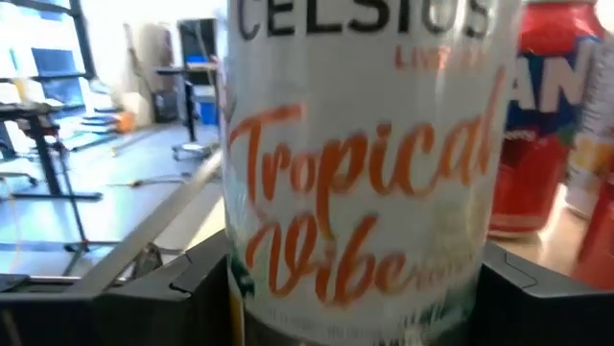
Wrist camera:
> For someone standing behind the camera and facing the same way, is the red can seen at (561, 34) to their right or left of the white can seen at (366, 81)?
right
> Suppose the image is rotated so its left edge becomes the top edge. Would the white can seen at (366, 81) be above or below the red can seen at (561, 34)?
above
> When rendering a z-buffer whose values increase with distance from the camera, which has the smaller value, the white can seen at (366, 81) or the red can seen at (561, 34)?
the white can
